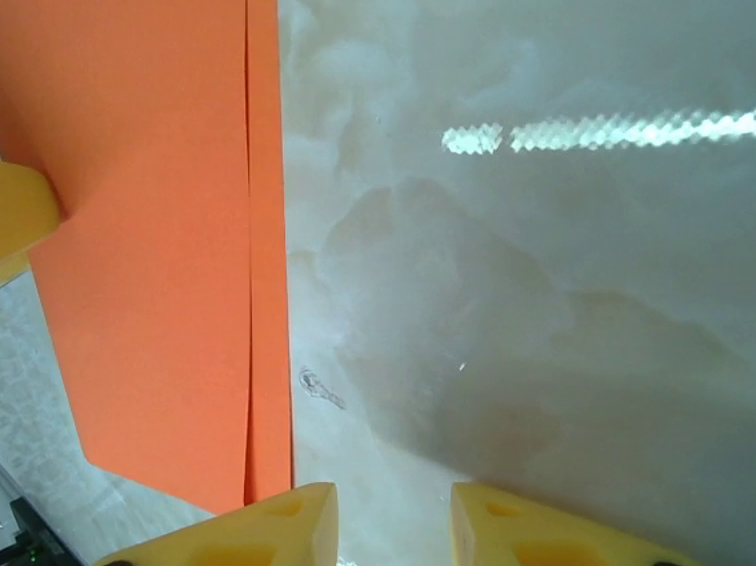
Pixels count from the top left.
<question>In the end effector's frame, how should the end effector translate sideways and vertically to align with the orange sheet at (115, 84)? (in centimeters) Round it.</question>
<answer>Left by 7 cm; up by 7 cm</answer>
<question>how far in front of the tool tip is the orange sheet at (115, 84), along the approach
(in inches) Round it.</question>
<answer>3 in</answer>
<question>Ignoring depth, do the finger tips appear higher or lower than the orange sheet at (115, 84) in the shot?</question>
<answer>Lower</answer>
